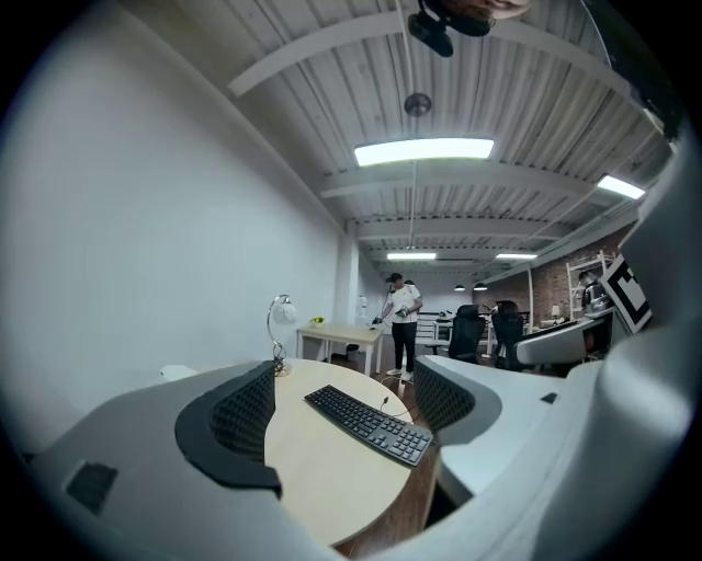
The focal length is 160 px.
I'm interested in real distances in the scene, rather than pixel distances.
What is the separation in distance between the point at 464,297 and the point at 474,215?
3.575m

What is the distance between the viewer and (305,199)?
2182 millimetres

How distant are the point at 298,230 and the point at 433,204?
8.173 feet

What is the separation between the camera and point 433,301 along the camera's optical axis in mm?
5535

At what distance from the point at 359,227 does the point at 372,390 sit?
3590mm

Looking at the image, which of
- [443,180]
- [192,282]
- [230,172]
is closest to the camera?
[192,282]

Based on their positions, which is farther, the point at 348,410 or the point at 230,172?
the point at 230,172

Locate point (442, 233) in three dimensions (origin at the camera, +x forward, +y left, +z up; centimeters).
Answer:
(316.9, -199.3, 88.7)

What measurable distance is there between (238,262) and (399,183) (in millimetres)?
2058

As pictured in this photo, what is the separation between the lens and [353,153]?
6.138ft

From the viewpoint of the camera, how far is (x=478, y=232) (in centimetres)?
287.2

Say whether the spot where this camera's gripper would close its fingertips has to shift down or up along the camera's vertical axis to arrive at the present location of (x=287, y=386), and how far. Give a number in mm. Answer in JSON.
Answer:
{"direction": "down", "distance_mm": 428}

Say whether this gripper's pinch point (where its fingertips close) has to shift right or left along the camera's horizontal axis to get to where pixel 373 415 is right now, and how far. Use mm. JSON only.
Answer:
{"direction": "right", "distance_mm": 72}

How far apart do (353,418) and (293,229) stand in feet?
6.517

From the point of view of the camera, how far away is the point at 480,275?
17.807 ft

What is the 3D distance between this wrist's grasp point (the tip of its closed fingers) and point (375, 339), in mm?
1881

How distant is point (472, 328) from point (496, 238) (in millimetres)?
3780

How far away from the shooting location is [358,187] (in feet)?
6.982

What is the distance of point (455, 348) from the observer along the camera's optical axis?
5.950 feet

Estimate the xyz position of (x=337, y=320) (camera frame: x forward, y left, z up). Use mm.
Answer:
(3290, 214, -906)

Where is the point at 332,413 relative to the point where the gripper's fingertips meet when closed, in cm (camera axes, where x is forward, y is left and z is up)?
(33.5, 5.6, -39.3)

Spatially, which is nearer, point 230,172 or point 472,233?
point 230,172

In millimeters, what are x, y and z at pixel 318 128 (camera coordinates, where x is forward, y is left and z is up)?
(1498, 329, 1666)

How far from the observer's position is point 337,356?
3293 mm

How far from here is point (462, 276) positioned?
5421 mm

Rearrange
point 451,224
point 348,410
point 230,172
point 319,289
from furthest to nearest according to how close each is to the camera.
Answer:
point 451,224 > point 319,289 > point 230,172 > point 348,410

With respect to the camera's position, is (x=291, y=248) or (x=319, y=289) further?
(x=319, y=289)
